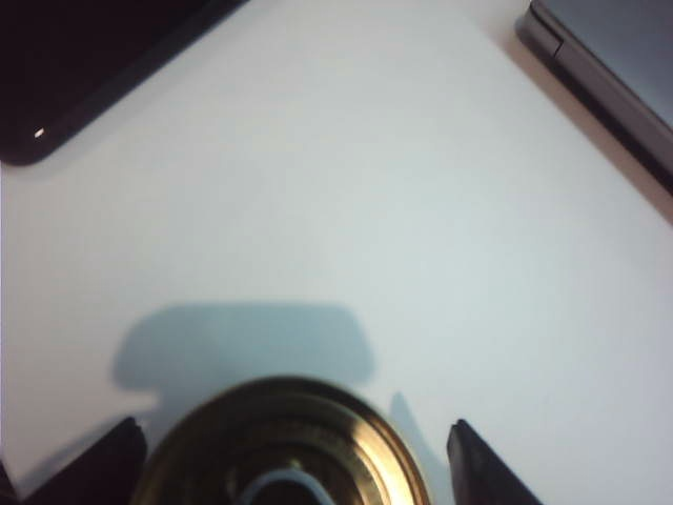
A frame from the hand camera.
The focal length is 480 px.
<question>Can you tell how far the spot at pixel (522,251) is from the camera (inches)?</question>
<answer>7.5 inches</answer>
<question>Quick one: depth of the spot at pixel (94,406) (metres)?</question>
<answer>0.155 metres</answer>
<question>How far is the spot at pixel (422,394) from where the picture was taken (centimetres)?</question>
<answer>16.6 centimetres</answer>
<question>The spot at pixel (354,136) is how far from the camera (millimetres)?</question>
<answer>205 millimetres</answer>
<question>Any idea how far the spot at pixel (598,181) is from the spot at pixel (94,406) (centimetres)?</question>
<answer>21.3 centimetres</answer>
